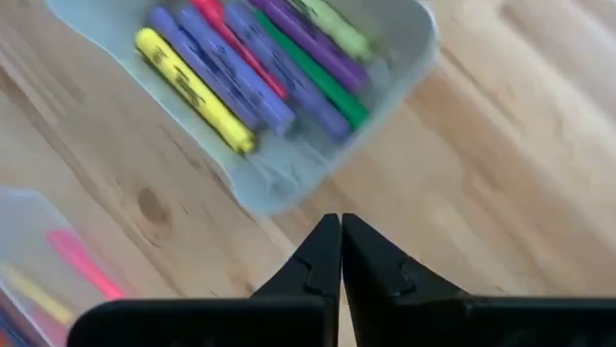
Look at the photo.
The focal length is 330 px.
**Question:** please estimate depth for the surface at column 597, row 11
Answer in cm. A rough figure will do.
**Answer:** About 23 centimetres from the camera.

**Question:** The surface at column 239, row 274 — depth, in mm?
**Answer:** Maybe 254 millimetres.

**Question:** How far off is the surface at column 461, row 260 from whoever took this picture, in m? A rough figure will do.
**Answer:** About 0.23 metres from the camera.

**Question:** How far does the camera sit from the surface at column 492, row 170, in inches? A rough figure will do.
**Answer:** Approximately 9 inches.

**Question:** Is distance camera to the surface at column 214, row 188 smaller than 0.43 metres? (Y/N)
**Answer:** Y

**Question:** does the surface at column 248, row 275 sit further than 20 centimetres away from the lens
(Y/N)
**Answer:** Y

